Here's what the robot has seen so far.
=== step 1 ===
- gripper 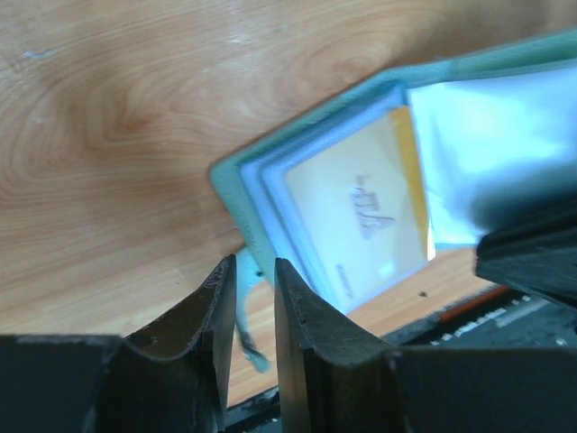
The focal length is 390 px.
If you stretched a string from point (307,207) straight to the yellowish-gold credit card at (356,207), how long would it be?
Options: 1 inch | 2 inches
1 inch
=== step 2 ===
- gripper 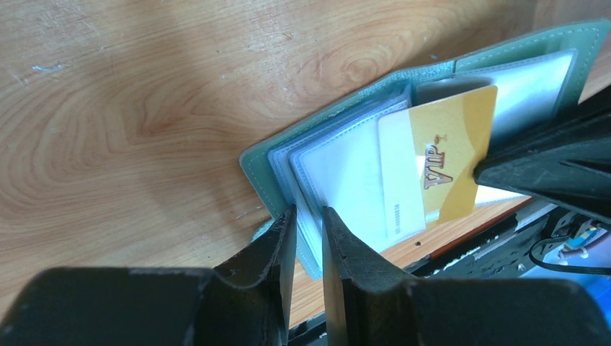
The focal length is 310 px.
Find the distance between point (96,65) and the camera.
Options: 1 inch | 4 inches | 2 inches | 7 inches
4 inches
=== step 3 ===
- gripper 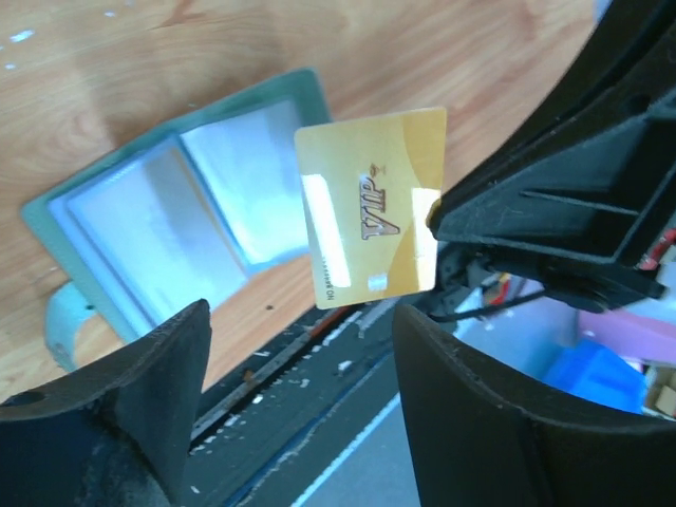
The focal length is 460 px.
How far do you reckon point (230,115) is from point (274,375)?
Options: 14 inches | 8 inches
8 inches
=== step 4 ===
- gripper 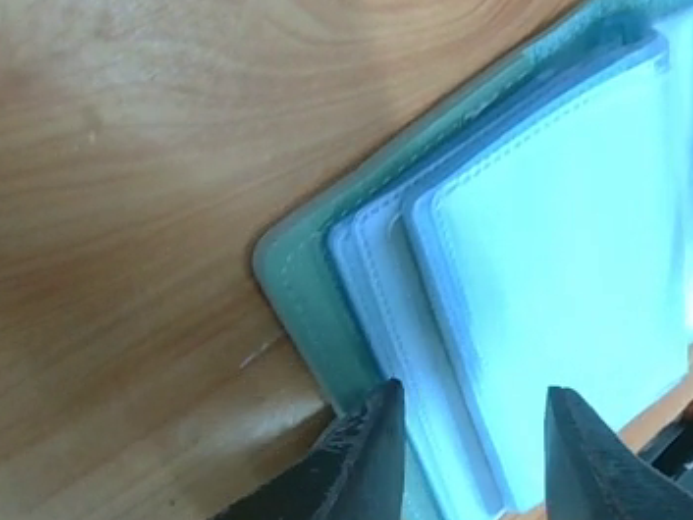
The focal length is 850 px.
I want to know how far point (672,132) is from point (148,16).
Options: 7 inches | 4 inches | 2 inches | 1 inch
4 inches
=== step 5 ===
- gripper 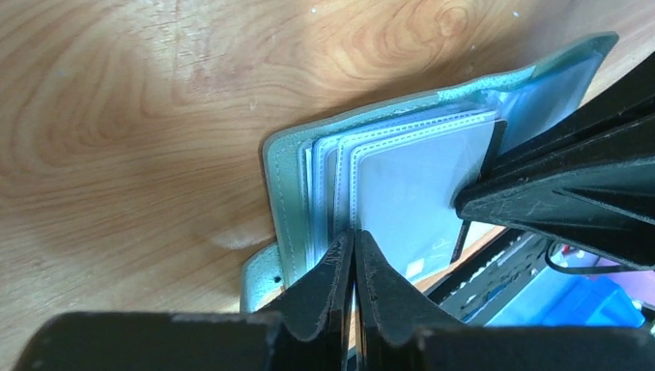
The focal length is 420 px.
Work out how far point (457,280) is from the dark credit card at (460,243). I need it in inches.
4 inches
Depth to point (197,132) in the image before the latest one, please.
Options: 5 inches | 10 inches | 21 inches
5 inches
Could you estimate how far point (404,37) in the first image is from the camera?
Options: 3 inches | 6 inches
6 inches
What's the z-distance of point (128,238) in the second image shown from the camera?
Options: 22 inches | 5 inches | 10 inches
5 inches
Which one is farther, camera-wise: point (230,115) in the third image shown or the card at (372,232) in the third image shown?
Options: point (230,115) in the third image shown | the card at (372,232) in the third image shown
point (230,115) in the third image shown
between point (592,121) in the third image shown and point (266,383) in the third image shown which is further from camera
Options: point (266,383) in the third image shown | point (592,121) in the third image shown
point (266,383) in the third image shown
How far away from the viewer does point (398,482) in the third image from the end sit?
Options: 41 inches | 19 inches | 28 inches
19 inches
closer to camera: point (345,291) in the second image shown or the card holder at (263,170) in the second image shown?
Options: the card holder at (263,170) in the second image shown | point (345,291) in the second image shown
point (345,291) in the second image shown
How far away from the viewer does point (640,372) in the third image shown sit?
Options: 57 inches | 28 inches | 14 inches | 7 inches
28 inches
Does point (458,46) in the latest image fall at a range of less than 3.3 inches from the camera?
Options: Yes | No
No
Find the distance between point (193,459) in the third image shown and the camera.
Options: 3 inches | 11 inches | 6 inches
11 inches
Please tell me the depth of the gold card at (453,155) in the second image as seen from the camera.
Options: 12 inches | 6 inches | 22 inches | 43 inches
6 inches
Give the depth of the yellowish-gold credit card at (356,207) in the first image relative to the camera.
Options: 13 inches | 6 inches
6 inches
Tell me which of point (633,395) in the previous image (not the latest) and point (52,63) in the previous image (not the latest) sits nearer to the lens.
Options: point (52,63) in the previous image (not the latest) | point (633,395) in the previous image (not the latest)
point (52,63) in the previous image (not the latest)
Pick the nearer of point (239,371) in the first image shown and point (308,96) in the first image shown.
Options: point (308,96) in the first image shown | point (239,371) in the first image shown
point (308,96) in the first image shown
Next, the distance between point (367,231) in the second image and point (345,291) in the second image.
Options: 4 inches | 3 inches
4 inches
